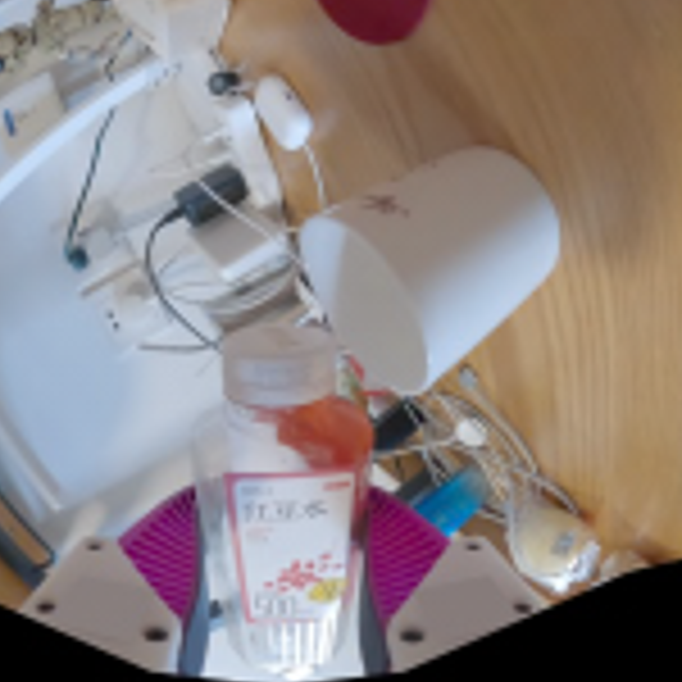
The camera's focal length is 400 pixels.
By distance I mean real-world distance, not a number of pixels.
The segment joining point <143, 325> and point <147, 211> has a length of 135 mm.
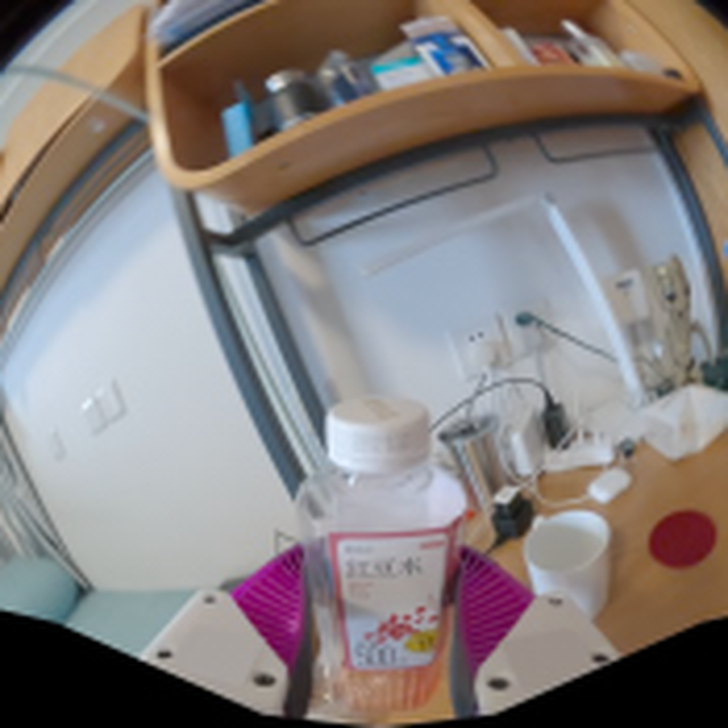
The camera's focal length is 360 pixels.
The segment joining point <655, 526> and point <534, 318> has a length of 364 mm.
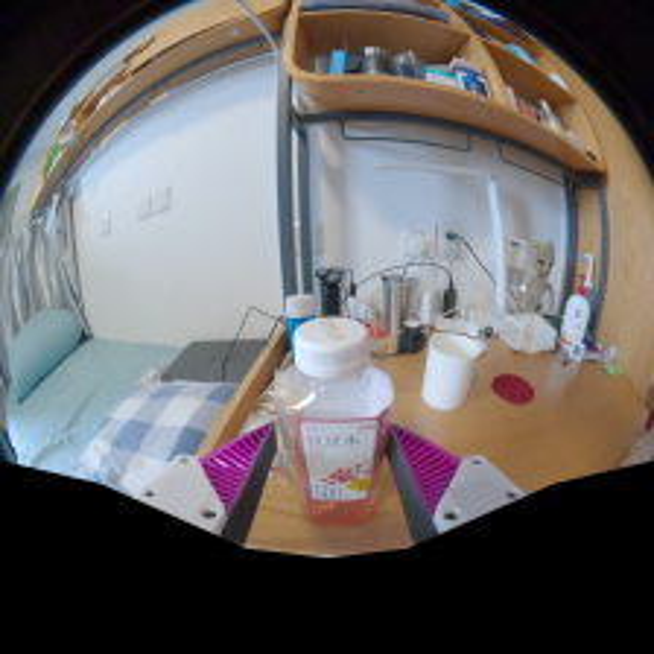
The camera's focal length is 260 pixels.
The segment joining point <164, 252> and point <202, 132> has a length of 416 mm.
